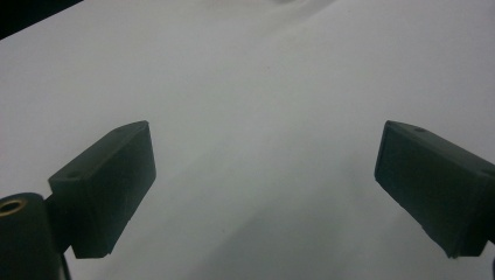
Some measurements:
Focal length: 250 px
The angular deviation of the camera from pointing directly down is 39 deg.
